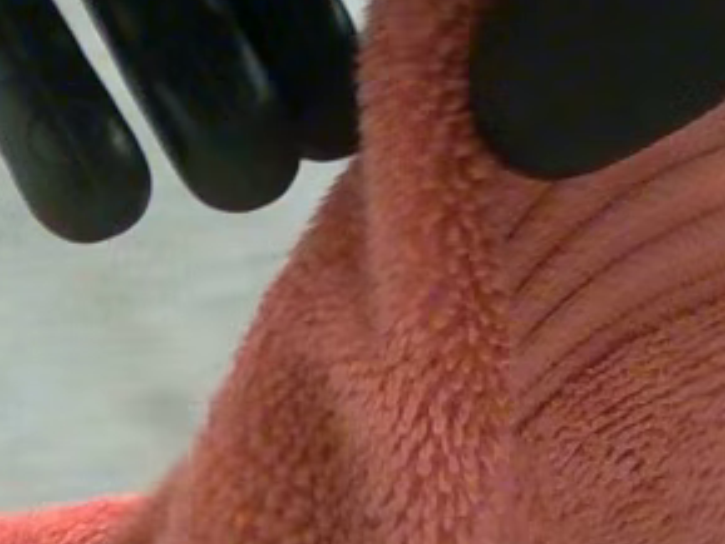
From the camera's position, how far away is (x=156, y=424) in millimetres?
642

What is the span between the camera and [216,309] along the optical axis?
663 millimetres

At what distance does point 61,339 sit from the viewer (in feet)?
2.017

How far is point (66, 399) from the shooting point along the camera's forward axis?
615 mm
